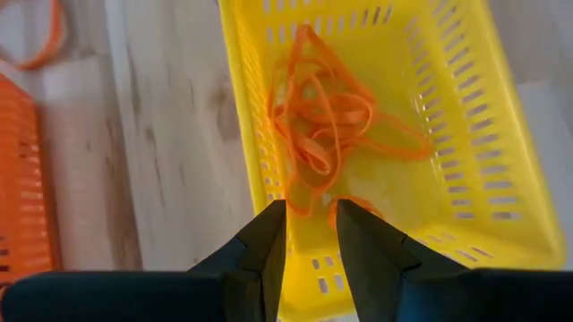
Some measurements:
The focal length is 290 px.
**Would it be wrong to say the part of the orange basket located at (29,249) is in the right half of the picture?**
Yes.

**Is the yellow basket located at (464,199) neither left of the centre nor in the exact middle of the photo?**
Yes.

